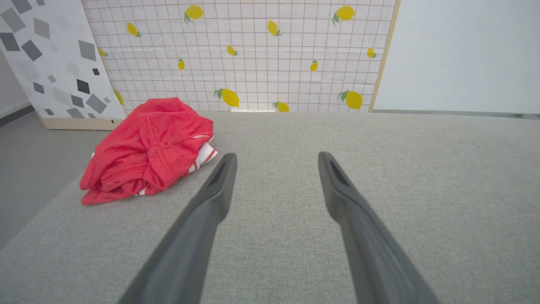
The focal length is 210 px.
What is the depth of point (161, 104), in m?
0.295
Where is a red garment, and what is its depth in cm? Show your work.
Position in the image: (145, 155)
Edge pixels: (98, 203), (192, 110)
Apparent span = sqrt((192 - 98)**2 + (203 - 110)**2) = 132 px
True span ~ 17.5 cm
Depth = focal length * true span / apparent span = 210 * 17.5 / 132 = 27.8 cm
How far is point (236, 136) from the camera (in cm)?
38.2
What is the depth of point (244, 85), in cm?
95.1
